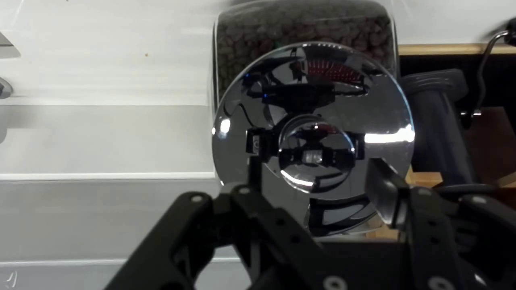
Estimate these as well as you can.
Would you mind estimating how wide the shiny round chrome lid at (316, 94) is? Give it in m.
Roughly 0.122 metres
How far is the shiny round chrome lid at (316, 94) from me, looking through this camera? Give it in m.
Roughly 0.179 metres
